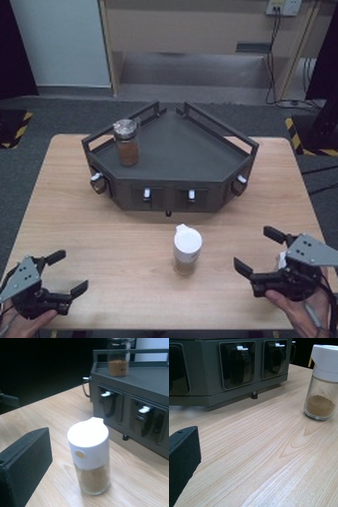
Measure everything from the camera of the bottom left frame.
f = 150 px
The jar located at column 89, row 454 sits 22 centimeters from the camera.
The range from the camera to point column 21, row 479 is 7 centimeters.
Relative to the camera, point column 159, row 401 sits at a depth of 26 centimeters.
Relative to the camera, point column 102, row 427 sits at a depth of 24 centimeters.
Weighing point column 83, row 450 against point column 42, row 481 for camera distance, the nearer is point column 83, row 450.
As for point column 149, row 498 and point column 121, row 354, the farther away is point column 121, row 354.
